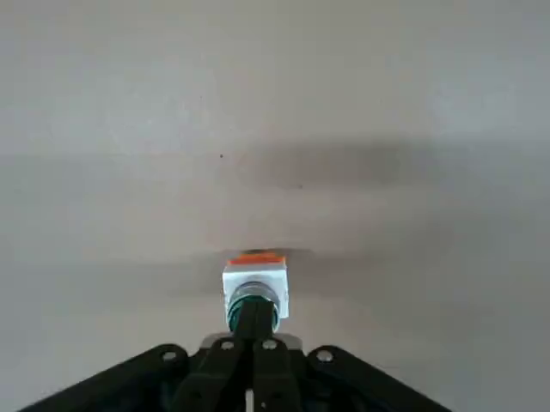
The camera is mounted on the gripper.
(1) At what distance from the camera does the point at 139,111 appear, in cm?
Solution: about 21.3 cm
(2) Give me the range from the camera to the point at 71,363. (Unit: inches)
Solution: about 9.7 in
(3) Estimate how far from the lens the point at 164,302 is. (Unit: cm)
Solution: about 23.7 cm
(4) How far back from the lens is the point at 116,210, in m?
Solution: about 0.224 m
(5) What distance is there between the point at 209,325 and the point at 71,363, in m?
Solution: about 0.108 m
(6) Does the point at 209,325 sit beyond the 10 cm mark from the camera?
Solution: yes
